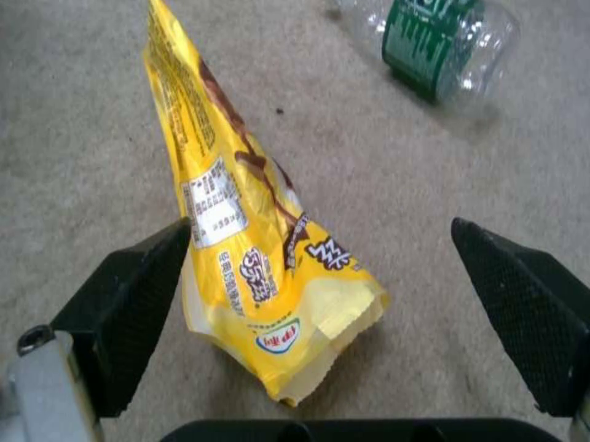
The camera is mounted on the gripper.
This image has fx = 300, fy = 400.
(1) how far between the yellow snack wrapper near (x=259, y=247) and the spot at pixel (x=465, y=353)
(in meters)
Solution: 0.152
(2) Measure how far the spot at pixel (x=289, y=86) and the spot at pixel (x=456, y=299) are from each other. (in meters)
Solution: 0.190
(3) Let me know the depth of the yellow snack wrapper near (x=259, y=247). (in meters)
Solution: 0.147
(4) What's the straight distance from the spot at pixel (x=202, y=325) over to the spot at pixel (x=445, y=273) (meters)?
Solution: 0.179
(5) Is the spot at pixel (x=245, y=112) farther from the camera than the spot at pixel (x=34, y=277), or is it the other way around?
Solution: spot at pixel (x=245, y=112)
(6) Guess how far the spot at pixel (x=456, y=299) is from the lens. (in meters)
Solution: 0.217
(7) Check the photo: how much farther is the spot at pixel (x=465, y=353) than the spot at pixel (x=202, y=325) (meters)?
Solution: 0.056
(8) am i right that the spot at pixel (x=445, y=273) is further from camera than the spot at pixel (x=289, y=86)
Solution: No
